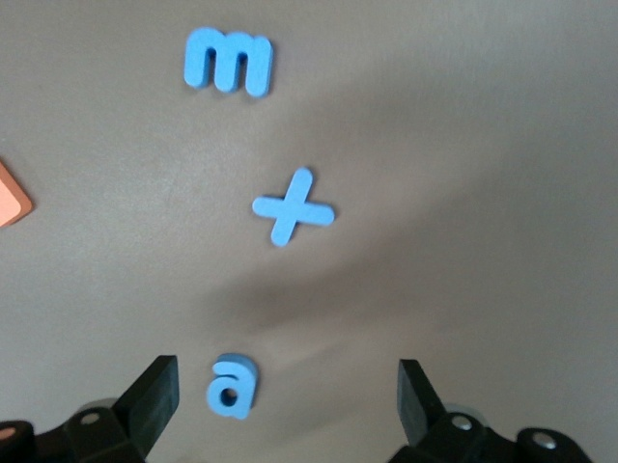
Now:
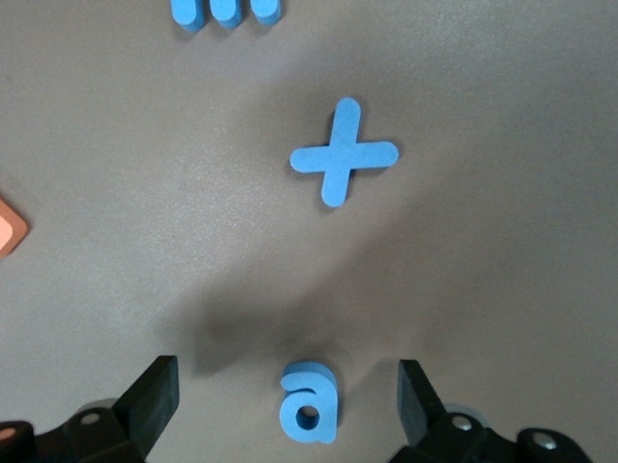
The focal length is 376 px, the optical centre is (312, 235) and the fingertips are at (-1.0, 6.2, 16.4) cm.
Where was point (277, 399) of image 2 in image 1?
[208, 379]
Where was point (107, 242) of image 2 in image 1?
[96, 232]
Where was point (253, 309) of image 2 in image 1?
[203, 307]
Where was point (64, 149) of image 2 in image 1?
[74, 152]
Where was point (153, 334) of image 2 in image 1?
[120, 310]
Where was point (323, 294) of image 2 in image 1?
[260, 307]
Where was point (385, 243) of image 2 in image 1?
[313, 280]
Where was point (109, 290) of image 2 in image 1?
[90, 269]
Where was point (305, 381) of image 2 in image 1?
[232, 369]
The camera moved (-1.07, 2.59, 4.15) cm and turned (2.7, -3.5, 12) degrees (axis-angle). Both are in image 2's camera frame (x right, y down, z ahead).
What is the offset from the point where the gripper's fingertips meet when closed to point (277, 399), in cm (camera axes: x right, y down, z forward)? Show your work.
In image 1: (208, 379)
Lens distortion: small
Without the rotation = (208, 379) rotated by (-2.7, 3.5, -12) degrees = (264, 414)
Disparity in y = 414 − 399 = 15 px
Pixels from centre = 414 − 235 = 179 px
Depth = (focal length × move down − pixels from centre × move ahead) / disparity = (376 × 2.59 − 179 × 4.15) / 15 = (973.84 − 742.85) / 15 = 230.99 / 15 = 15.4 cm
Right of the camera = (x − centre x) × depth / focal length = (277 − 312) × 15.4 / 376 = -1.4 cm
Down from the camera = (y − centre y) × depth / focal length = (399 − 235) × 15.4 / 376 = 6.7 cm
Offset = (right, down, depth) − fingertips = (-1.4, 6.7, 15.4) − (-1.0, 6.2, 16.4) = (-0.4, 0.5, -1.0) cm
Would the fingertips close on that exact spot? yes
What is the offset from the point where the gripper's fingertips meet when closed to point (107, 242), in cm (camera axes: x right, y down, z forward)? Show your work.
In image 1: (96, 232)
Lens distortion: small
Without the rotation = (96, 232) rotated by (-2.7, 3.5, -12) degrees = (130, 291)
Disparity in y = 291 − 242 = 49 px
Pixels from centre = 291 − 235 = 56 px
Depth = (focal length × move down − pixels from centre × move ahead) / disparity = (376 × 2.59 − 56 × 4.15) / 49 = (973.84 − 232.4) / 49 = 741.44 / 49 = 15.1 cm
Right of the camera = (x − centre x) × depth / focal length = (107 − 312) × 15.1 / 376 = -8.2 cm
Down from the camera = (y − centre y) × depth / focal length = (242 − 235) × 15.1 / 376 = 0.3 cm
Offset = (right, down, depth) − fingertips = (-8.2, 0.3, 15.1) − (-1.0, 6.2, 16.4) = (-7.2, -5.9, -1.3) cm
Would the fingertips close on that exact spot? no
